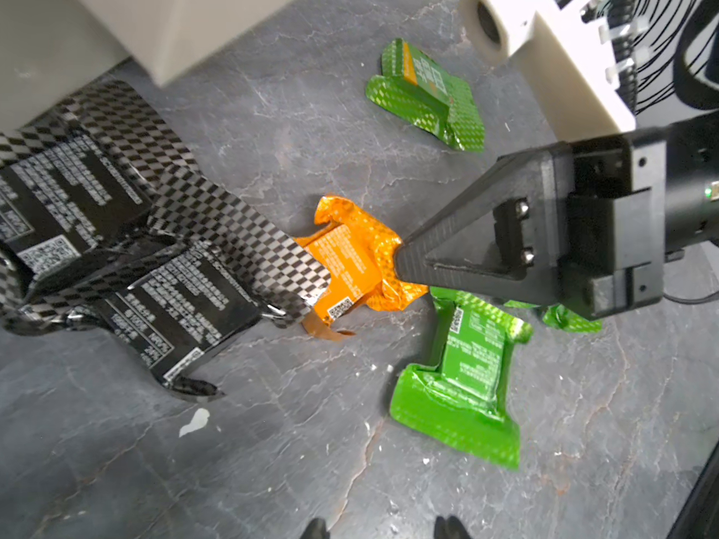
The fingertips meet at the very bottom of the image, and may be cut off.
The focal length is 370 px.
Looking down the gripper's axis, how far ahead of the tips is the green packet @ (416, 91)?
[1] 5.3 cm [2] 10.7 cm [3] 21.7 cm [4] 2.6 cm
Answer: [3]
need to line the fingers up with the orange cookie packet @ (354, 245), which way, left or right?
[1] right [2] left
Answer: [2]
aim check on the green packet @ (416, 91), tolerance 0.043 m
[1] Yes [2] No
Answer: [2]
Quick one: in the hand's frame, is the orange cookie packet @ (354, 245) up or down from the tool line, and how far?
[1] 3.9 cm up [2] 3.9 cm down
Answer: [1]
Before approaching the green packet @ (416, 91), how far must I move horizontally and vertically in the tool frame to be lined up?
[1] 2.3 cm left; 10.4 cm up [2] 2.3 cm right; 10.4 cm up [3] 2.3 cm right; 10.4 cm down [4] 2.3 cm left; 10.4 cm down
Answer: [2]
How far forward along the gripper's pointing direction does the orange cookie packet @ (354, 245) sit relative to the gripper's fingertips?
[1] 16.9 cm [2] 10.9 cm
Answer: [2]
